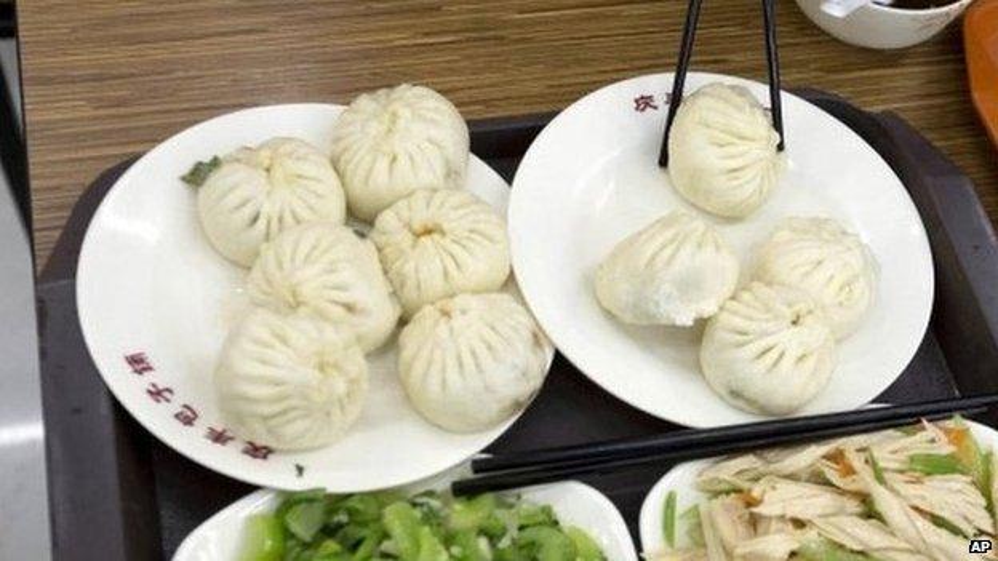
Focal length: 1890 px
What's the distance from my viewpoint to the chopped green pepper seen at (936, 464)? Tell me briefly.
Looks like 85.1 cm.

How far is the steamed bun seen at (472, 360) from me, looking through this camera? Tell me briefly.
It's about 83.8 cm away.

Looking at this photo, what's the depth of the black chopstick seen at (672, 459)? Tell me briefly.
I'd estimate 85.6 cm.

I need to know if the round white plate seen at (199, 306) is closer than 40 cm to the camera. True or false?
False.

